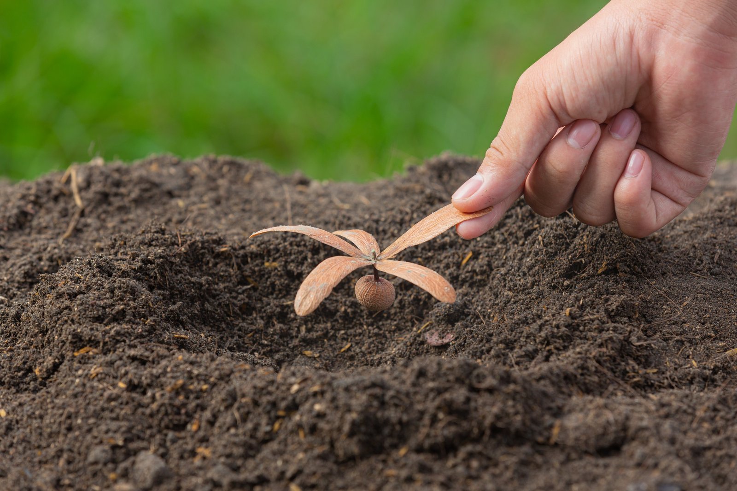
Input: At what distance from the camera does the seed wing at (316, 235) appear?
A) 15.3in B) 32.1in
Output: A
